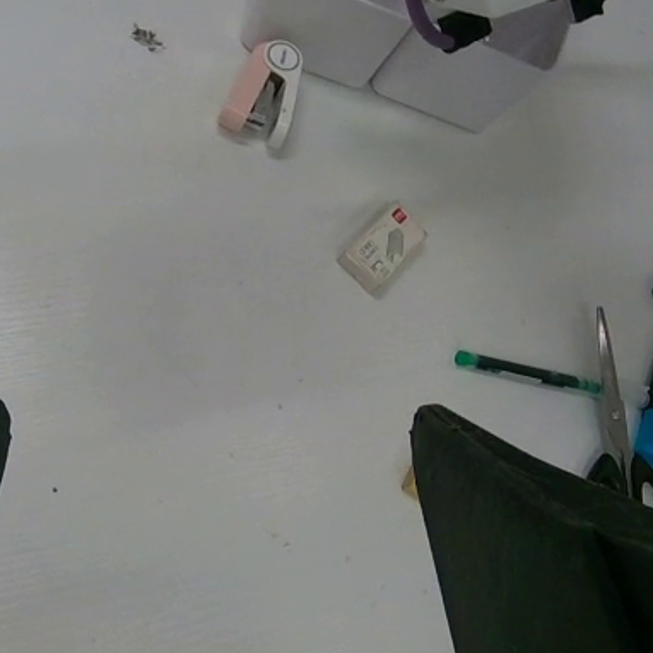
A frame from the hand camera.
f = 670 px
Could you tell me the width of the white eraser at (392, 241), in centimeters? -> ~3.3cm
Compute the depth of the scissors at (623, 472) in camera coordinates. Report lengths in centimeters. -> ~41.1cm
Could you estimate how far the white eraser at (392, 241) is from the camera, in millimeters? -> ~405mm
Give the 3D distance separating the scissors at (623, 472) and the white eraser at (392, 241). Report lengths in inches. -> ~8.0in
